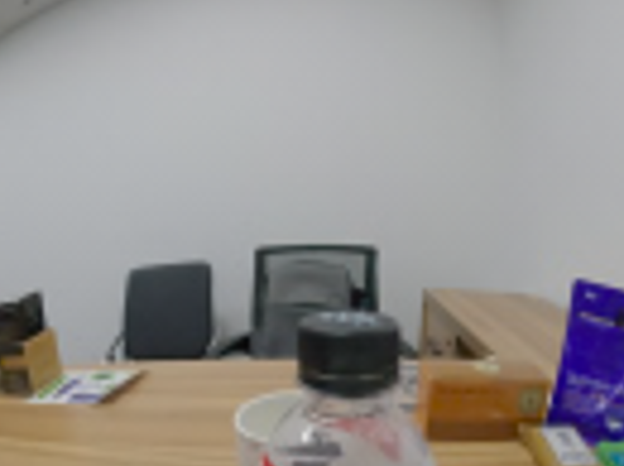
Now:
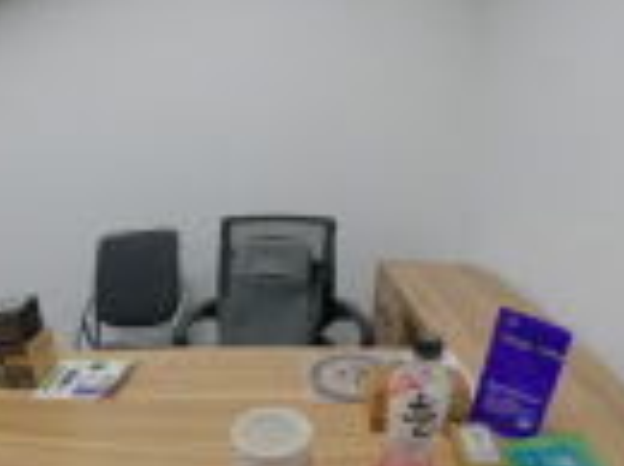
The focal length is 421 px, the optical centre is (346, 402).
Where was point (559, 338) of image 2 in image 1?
out of view
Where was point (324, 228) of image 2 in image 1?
[364, 256]
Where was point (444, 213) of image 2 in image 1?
[487, 244]
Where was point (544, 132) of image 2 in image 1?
[583, 140]
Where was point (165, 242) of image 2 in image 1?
[198, 276]
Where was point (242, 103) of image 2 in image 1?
[274, 133]
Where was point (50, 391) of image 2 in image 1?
[47, 397]
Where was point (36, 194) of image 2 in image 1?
[65, 226]
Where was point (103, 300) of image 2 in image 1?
[131, 335]
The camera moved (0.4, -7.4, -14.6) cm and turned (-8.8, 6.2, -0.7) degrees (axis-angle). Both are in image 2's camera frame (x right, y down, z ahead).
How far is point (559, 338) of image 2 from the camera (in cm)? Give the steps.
Same point in image 1: out of view, so can't triangulate
Depth by eye ≈ 56.0 cm
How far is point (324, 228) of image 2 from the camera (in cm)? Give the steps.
Same point in image 1: (364, 256)
Lens distortion: too large to triangulate
Depth by eye ≈ 143.2 cm
